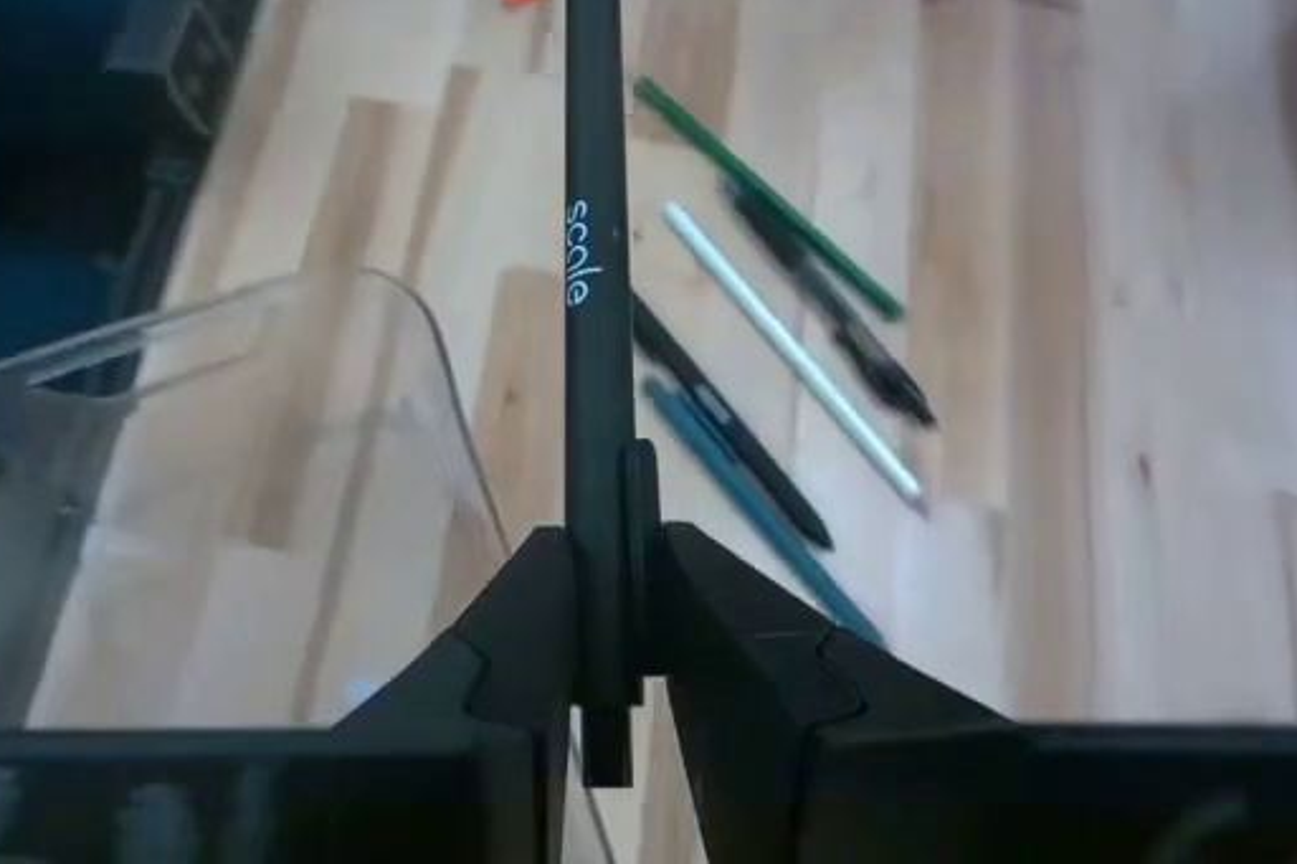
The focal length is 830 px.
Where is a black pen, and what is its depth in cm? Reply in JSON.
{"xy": [882, 373], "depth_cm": 34.3}
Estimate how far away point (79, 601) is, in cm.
31.7
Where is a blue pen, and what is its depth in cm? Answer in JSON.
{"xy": [675, 409], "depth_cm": 33.5}
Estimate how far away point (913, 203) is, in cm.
37.4
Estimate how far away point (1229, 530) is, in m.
0.33
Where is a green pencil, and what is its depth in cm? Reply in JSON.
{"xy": [647, 89], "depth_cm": 38.5}
